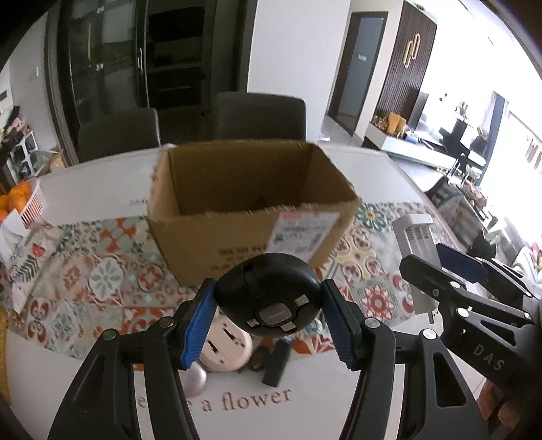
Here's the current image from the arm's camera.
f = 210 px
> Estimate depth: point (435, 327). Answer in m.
0.27
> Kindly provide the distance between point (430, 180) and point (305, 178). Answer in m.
3.07
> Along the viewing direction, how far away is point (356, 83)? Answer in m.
2.69
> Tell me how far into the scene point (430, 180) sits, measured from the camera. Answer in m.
2.30
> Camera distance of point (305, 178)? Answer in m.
0.35
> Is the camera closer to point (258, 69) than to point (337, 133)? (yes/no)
yes
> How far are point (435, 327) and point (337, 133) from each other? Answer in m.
2.99
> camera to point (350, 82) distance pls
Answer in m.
2.72
